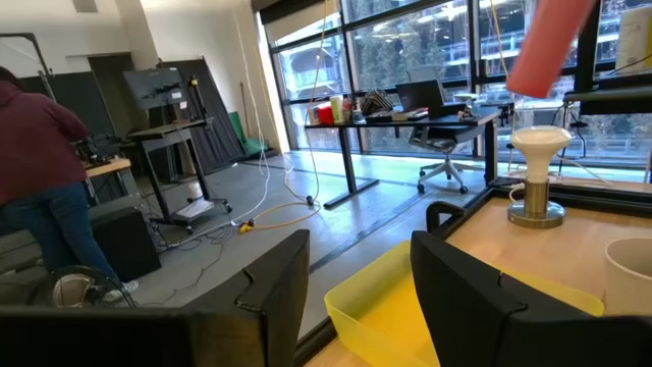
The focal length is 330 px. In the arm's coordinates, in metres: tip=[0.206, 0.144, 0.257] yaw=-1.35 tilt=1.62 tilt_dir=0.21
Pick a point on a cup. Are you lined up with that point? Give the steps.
Cup: at (628, 253)
Spot straight below the gripper: below the image
Offset right in the image ≈ 0.297 m
Offset up in the image ≈ 0.222 m
Image right, in the arm's axes = (cos(yaw), sin(yaw)) = (cos(-1.35), sin(-1.35)) = (0.219, -0.976)
Image up, in the arm's axes = (-sin(yaw), cos(yaw)) = (0.976, 0.219)
Move = offset right × image right + offset up × image up = 0.297 × (0.219, -0.976) + 0.222 × (0.976, 0.219) = (0.282, -0.241) m
Target = tip + move = (0.206, 0.144) + (0.282, -0.241) = (0.488, -0.097) m
Distance to move = √(0.282² + (-0.241)²) = 0.371 m
Lined up (within 0.02 m)? 0.371 ≥ 0.02, so no
